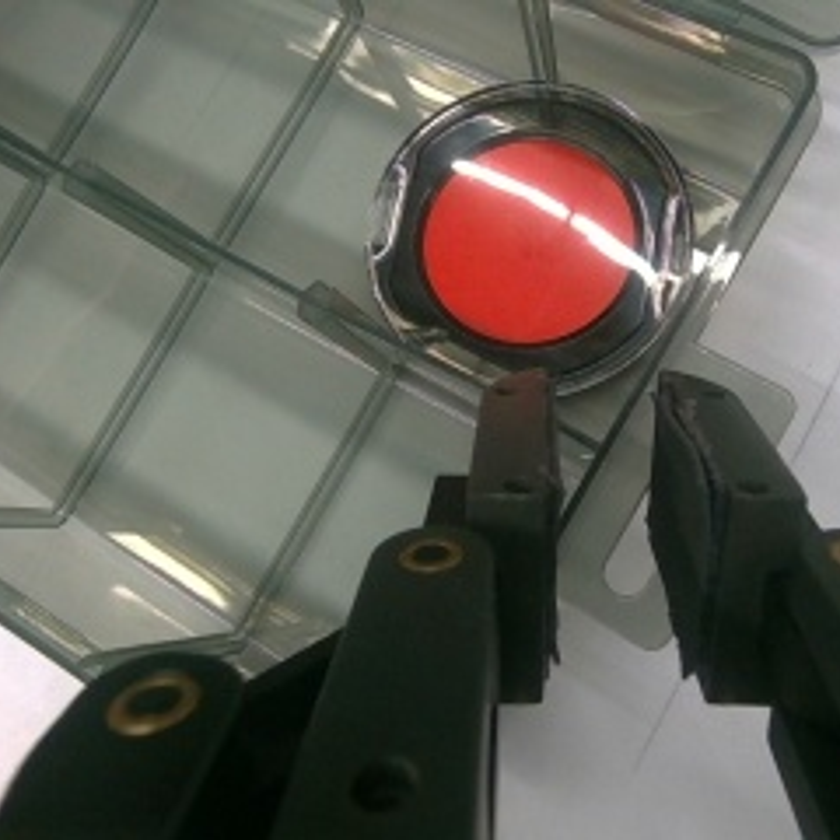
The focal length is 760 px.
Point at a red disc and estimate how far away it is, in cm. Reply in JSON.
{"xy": [530, 236], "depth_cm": 13.8}
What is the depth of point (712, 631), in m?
0.081
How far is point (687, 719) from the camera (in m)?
0.132
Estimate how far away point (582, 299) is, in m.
0.127
